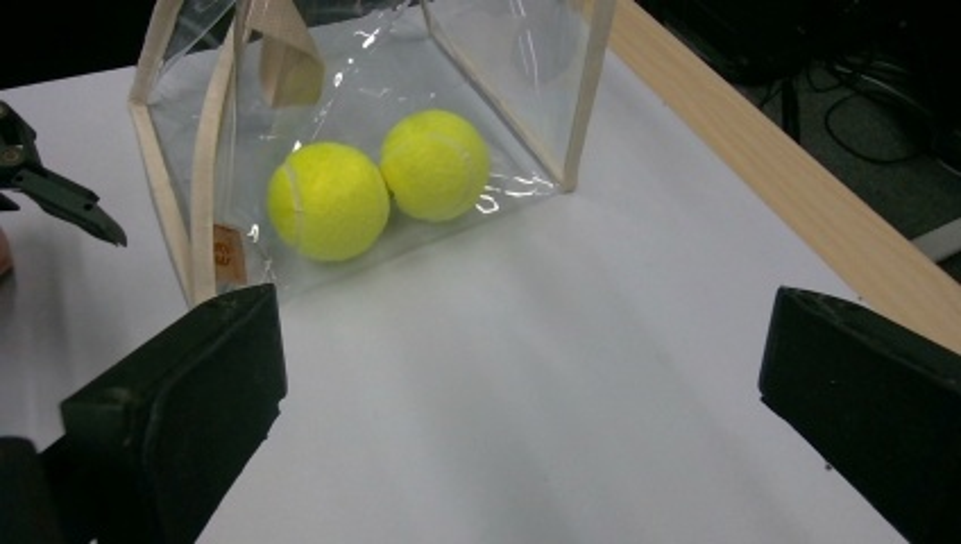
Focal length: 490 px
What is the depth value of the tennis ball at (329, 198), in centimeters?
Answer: It's roughly 25.2 cm from the lens.
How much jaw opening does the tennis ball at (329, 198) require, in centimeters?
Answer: About 6.4 cm.
